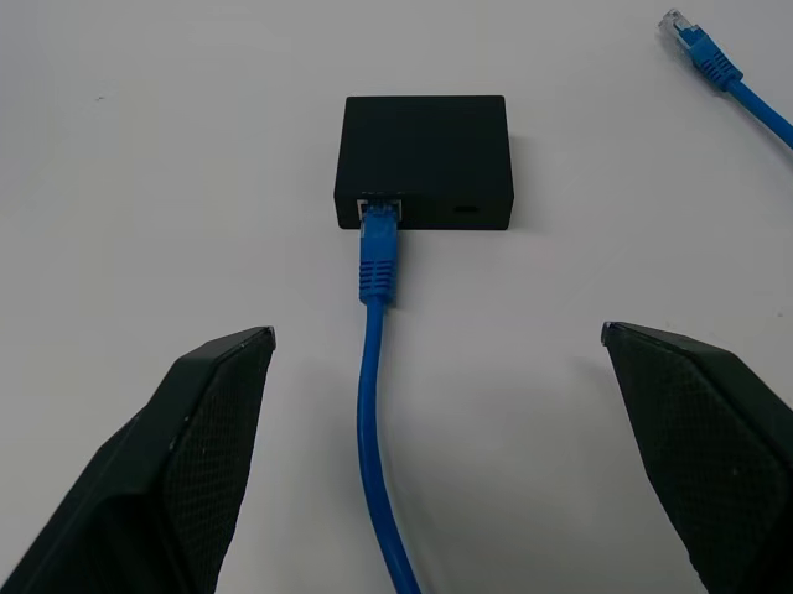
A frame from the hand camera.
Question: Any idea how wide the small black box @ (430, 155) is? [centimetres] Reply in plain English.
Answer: Edge to edge, the small black box @ (430, 155) spans 5.1 cm.

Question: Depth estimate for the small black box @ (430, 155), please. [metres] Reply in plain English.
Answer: From where the picture was taken, the small black box @ (430, 155) is about 0.149 m away.

